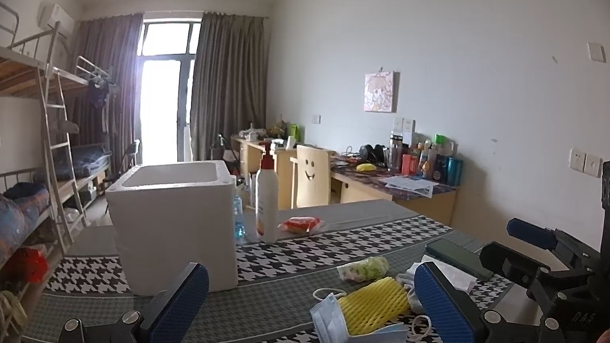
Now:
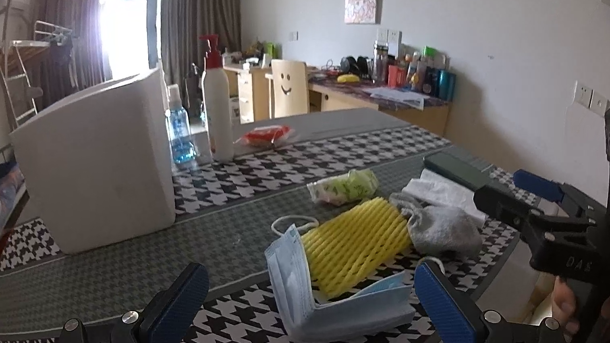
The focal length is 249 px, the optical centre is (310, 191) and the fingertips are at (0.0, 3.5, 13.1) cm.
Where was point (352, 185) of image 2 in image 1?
[370, 268]
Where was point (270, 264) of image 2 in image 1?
[315, 317]
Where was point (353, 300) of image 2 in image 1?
[372, 335]
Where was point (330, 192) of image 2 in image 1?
[354, 273]
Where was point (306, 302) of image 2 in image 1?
[343, 335]
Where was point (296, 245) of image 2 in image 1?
[334, 305]
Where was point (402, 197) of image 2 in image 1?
[405, 276]
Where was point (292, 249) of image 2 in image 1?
[332, 308]
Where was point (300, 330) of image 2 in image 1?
out of view
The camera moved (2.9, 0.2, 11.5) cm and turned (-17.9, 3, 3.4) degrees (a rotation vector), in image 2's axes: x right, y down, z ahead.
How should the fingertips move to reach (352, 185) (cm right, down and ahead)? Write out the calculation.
In image 1: (370, 268)
Lens distortion: small
Corrected for the turn = (370, 268) rotated by (17.9, -3, -3.4) degrees = (356, 184)
Disparity in x = 356 - 352 = 4 px, too small to triangulate
Depth by eye: about 28.9 cm
Right of the camera = (x - centre x) * depth / focal length = (352 - 310) * 28.9 / 249 = 4.9 cm
Down from the camera = (y - centre y) * depth / focal length = (185 - 191) * 28.9 / 249 = -0.7 cm
Offset = (right, down, depth) - fingertips = (4.9, -0.7, 28.9) - (0.0, 3.5, 13.1) = (4.9, -4.2, 15.8) cm
If I closed now, would that point be between the fingertips? no
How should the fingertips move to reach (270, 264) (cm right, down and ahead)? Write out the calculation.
In image 1: (315, 317)
Lens distortion: small
Corrected for the turn = (315, 317) rotated by (17.9, -3, -3.4) degrees = (307, 230)
Disparity in x = 307 - 270 = 37 px
Pixels from centre = 307 - 310 = -3 px
Depth = (focal length * move right - pixels from centre * move ahead) / disparity = (249 * 2.9 - (-3) * 11.5) / 37 = (722.1 - (-34.5)) / 37 = 756.6 / 37 = 20.4 cm
Right of the camera: about -3.4 cm
Down from the camera: about 6.2 cm
Offset = (right, down, depth) - fingertips = (-3.4, 6.2, 20.4) - (0.0, 3.5, 13.1) = (-3.4, 2.7, 7.3) cm
If I closed now, would that point be between the fingertips? no
